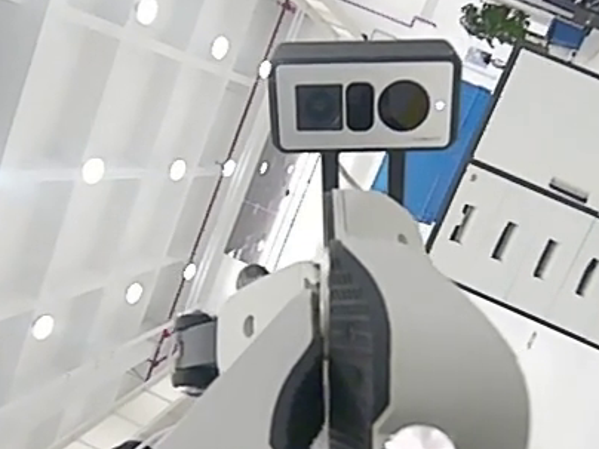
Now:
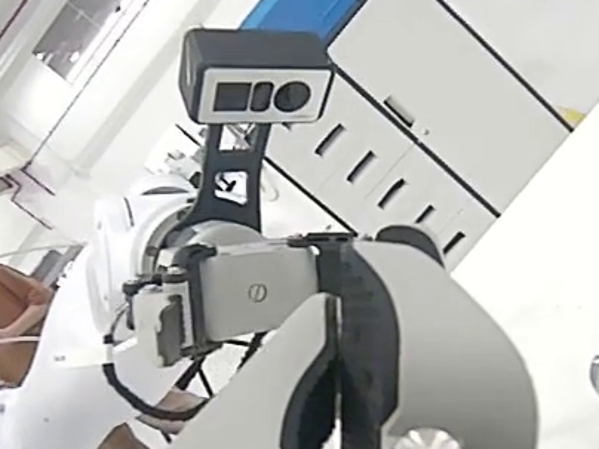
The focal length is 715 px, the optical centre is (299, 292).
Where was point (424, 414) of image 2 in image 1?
moved
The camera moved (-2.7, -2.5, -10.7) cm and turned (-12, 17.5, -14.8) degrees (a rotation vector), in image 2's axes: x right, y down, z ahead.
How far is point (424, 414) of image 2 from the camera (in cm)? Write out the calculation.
Same point in image 1: it moved, so can't triangulate
Depth: about 10.0 cm
